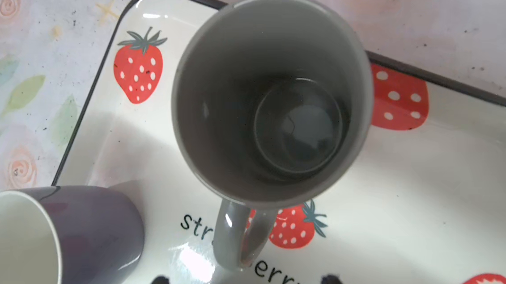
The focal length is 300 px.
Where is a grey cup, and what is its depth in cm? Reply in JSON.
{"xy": [290, 106], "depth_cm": 22.7}
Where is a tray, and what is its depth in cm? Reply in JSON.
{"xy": [475, 196], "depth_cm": 18.8}
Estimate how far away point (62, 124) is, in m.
0.30
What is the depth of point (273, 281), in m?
0.22
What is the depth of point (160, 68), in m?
0.27
